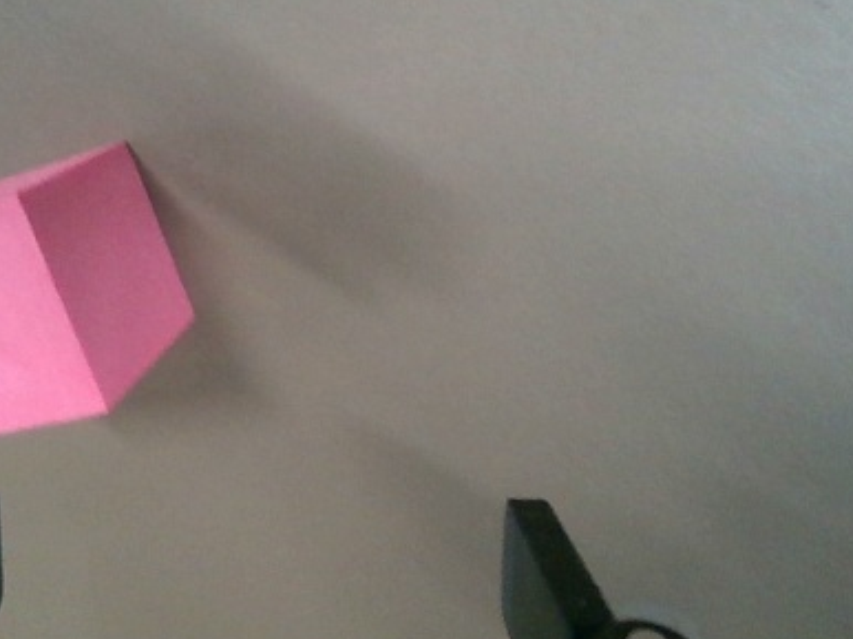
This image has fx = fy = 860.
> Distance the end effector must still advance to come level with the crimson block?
5.1 cm
